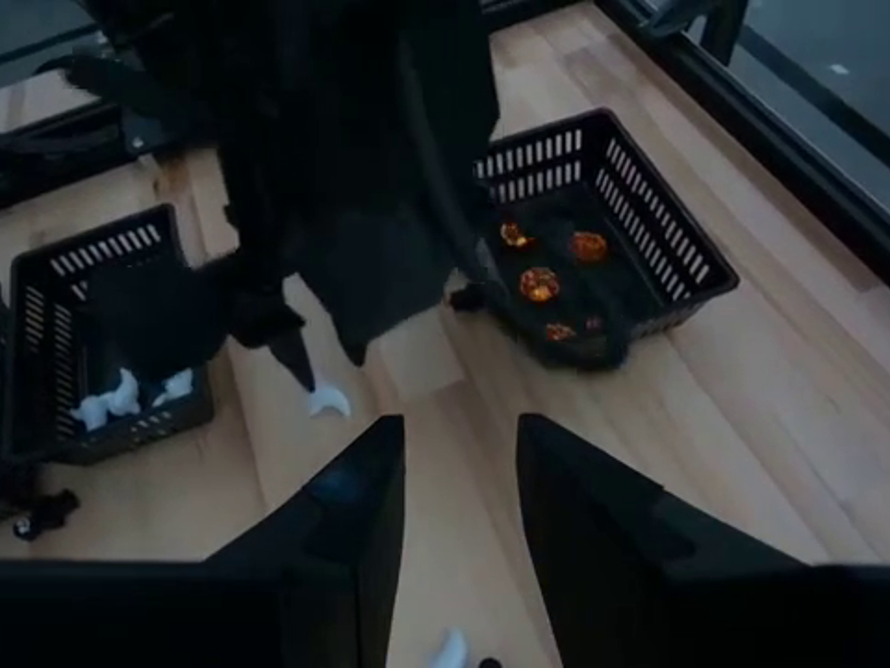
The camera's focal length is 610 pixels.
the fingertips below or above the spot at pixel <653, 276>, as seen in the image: Below.
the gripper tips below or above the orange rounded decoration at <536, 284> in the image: Below.
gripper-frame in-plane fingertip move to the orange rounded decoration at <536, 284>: Right 7.4 centimetres and down 4.8 centimetres.
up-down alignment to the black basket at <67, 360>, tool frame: Down 9.8 centimetres.
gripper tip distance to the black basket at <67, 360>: 36.8 centimetres.
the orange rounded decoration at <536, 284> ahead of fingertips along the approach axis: 27.6 centimetres.
